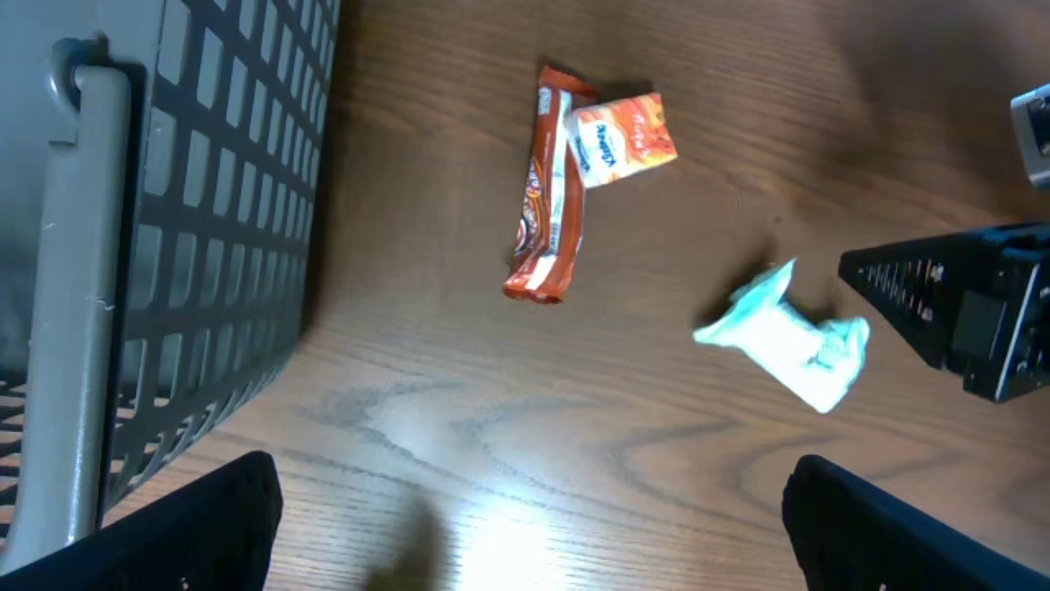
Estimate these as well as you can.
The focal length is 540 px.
Prompt: Before I pick it up, is the small orange packet at pixel x=620, y=145 wider than 3.8 cm? True or false?
Response: True

Prompt: What's the distance to the small orange packet at pixel x=620, y=145 from the camera position? Give it in cm.
Response: About 36 cm

